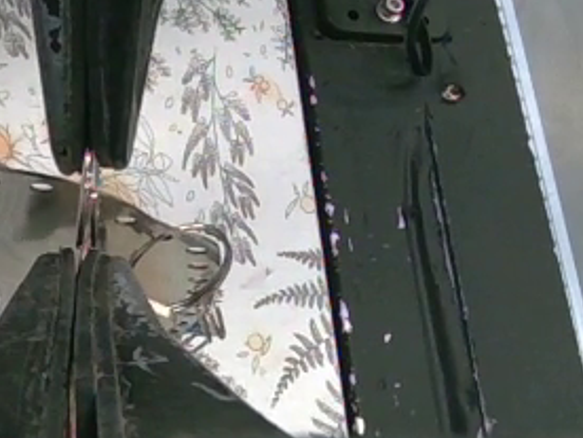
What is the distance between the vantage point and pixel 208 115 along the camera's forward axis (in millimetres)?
439

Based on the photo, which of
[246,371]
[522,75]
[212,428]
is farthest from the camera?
[522,75]

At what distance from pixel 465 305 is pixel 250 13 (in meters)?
0.177

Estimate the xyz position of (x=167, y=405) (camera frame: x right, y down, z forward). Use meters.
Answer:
(-0.012, 0.017, 0.084)

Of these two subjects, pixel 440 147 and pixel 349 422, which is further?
pixel 440 147

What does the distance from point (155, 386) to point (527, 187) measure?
0.426 metres

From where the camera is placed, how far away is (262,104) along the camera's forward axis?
45.2 cm

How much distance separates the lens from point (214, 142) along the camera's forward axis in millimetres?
435

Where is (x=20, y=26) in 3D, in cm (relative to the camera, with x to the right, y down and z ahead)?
(-12.9, -9.2, 41.4)

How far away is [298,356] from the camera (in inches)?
16.47

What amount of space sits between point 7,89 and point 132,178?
0.233ft

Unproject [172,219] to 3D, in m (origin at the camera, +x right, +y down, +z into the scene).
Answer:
(-0.055, 0.000, 0.414)

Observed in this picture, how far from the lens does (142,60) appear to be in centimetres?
13.0

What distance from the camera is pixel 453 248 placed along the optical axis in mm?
464

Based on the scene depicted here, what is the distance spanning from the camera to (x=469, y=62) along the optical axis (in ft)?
1.658

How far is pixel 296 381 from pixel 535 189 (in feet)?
0.553

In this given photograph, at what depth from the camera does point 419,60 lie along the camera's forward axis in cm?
48.5

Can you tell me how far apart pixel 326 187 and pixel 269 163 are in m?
0.030

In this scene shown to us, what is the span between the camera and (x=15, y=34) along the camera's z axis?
0.412 meters

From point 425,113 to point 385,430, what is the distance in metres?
0.161

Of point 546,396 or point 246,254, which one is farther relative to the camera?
point 546,396

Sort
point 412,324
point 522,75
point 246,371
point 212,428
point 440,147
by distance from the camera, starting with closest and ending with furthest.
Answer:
point 212,428 → point 246,371 → point 412,324 → point 440,147 → point 522,75
